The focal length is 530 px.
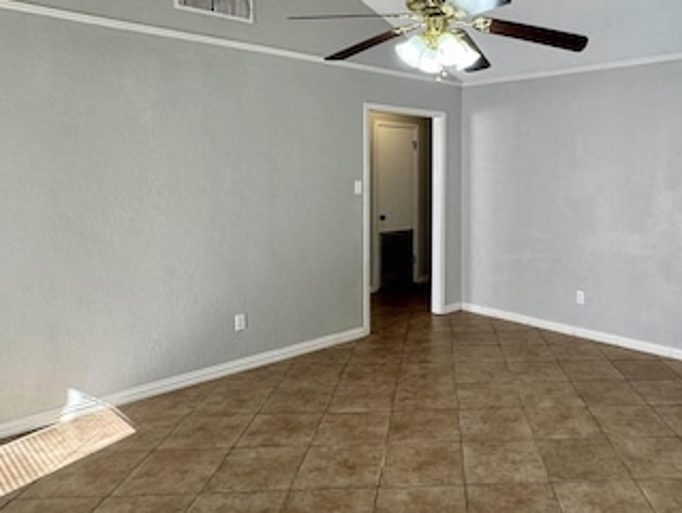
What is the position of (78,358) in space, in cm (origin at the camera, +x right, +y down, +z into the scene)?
(-148, 56, 378)

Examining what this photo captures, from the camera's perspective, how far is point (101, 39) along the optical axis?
139 inches

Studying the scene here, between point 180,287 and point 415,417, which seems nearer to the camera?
point 415,417

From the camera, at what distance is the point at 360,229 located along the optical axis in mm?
4742

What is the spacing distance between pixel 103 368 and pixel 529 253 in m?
3.43

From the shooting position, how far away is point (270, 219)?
4317mm

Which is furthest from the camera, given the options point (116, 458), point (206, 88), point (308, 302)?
point (308, 302)

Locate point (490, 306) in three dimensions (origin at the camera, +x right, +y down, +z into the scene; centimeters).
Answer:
(158, 50, 534)

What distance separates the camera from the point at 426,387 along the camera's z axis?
12.3 feet

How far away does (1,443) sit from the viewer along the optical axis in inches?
142

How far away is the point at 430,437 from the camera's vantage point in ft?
10.1

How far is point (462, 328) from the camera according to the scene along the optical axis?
5.02 m

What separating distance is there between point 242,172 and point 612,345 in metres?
3.31

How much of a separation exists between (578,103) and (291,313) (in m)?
3.00

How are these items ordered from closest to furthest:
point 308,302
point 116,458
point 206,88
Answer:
point 116,458, point 206,88, point 308,302

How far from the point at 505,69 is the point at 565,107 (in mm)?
702

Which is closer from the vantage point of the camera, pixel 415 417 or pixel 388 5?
pixel 415 417

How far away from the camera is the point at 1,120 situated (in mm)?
3342

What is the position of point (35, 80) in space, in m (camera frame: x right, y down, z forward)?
(-1.63, -1.03, 3.39)

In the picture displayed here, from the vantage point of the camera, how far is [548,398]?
3.40 meters

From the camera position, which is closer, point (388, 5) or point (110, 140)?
point (110, 140)

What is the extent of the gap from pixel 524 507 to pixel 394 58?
12.0ft

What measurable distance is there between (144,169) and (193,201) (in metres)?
0.37
